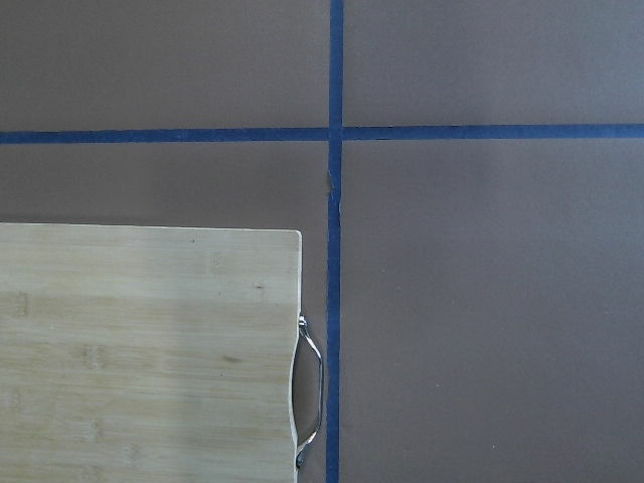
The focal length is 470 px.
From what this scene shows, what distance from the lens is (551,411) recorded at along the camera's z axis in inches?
13.77

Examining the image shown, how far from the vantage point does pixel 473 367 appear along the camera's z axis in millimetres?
354

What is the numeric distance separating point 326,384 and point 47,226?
25.0 cm

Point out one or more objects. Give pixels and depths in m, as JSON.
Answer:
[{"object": "metal handle", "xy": [321, 382], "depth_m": 0.360}]

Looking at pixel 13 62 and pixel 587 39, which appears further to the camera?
pixel 13 62

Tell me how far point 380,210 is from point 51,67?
0.290 m

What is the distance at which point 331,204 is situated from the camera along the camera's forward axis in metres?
0.360

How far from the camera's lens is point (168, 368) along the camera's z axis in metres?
0.357

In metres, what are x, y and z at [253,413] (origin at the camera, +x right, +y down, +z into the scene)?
(-0.053, 0.132, 0.354)

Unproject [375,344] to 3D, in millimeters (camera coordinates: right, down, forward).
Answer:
(41, 81, 359)

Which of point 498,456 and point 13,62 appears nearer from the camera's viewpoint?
point 498,456

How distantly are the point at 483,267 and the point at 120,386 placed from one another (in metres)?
0.293

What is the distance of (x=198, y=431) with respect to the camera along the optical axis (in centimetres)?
35.6

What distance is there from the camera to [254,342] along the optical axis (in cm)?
35.2

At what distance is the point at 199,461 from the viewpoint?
356 millimetres

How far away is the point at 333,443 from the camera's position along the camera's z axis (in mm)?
361

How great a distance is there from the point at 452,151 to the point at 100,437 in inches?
13.76
